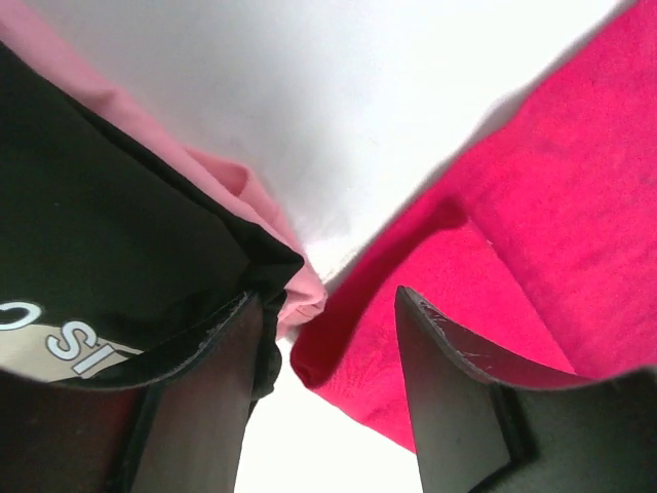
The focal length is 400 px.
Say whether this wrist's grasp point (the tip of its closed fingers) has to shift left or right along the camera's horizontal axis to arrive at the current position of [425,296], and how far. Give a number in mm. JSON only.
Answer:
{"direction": "right", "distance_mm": 47}

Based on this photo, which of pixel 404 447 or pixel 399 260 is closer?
pixel 399 260

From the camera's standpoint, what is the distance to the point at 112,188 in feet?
0.338

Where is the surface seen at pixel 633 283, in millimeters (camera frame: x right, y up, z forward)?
(182, -21, 240)

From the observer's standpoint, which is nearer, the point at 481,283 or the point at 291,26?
the point at 291,26

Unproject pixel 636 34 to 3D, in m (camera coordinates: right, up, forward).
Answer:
(0.136, 0.096, 0.178)

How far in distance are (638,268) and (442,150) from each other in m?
0.158

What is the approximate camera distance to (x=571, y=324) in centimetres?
23.7

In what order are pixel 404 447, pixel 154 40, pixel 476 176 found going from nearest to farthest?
pixel 154 40 → pixel 476 176 → pixel 404 447

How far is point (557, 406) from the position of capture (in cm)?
4.6

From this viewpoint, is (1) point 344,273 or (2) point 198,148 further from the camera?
(1) point 344,273

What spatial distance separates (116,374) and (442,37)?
15.7 cm

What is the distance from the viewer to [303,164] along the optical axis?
0.518 ft

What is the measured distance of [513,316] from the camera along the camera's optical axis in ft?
0.723

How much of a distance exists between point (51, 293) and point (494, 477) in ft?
0.371

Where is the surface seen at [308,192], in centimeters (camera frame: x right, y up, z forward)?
(-1.0, 2.3, 16.3)

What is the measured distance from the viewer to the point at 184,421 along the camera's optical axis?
0.073m

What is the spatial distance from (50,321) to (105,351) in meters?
0.017

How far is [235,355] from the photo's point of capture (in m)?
0.111

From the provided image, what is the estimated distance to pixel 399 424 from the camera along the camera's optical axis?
0.729 feet

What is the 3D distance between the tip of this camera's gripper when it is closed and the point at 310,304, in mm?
19

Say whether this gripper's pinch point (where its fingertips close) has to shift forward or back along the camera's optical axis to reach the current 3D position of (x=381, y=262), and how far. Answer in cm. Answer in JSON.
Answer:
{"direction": "forward", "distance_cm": 3.4}

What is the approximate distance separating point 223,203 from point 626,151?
201 millimetres

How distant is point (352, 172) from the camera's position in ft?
0.540

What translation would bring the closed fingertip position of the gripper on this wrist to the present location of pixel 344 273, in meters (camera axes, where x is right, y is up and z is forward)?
(0.007, 0.007, 0.032)

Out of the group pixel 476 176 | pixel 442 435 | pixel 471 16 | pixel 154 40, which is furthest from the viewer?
pixel 476 176

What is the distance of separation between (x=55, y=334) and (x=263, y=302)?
0.195 feet
